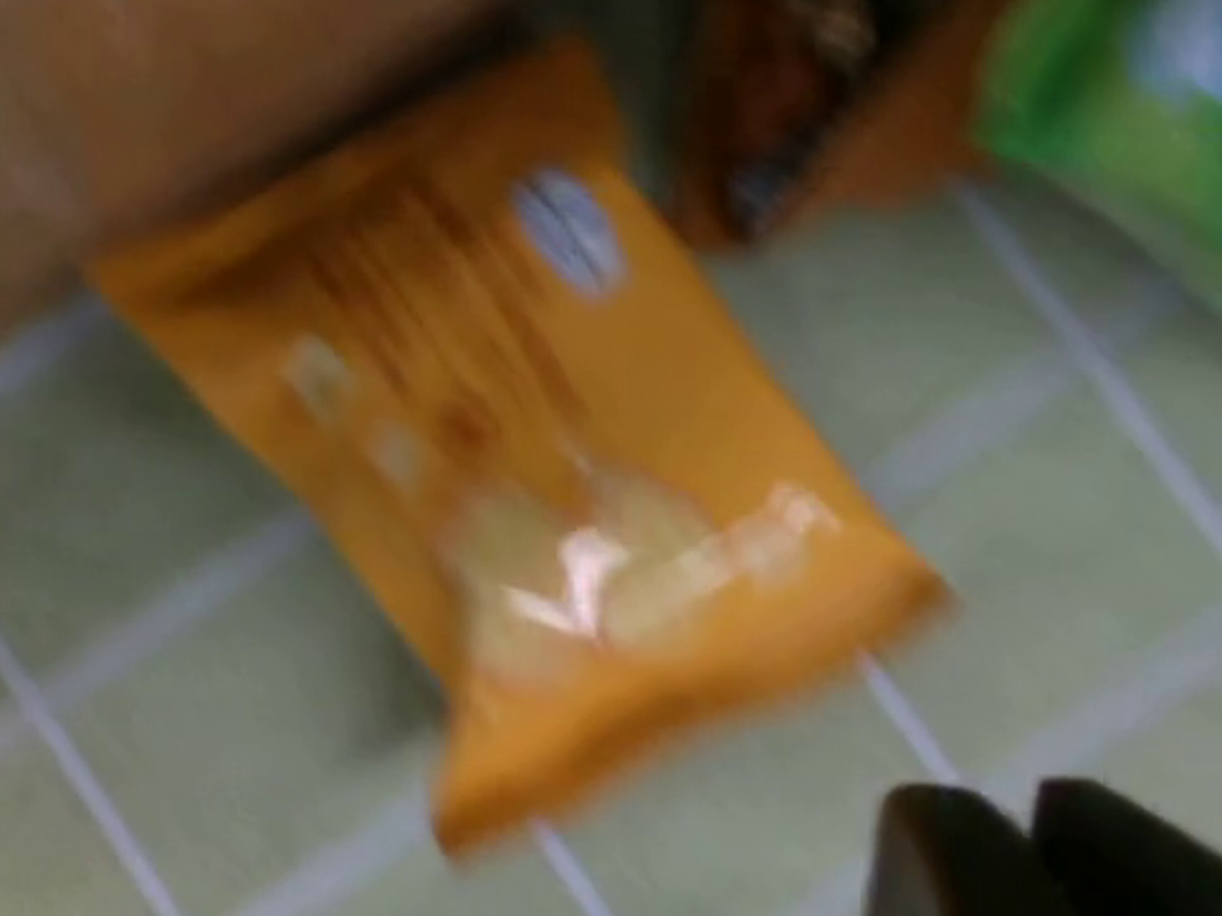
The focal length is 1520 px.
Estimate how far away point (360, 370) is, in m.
0.19
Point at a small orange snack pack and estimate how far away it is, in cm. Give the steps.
Position in the image: (542, 494)
Edges: (342, 147), (697, 722)
Size in the image = √((697 - 342)² + (722 - 147)²) = 676 px
True size ≈ 8.6 cm
Depth = focal length · true size / size in the image = 1520 · 8.6 / 676 = 19.3 cm
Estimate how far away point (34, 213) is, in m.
0.17
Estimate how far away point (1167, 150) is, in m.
0.16
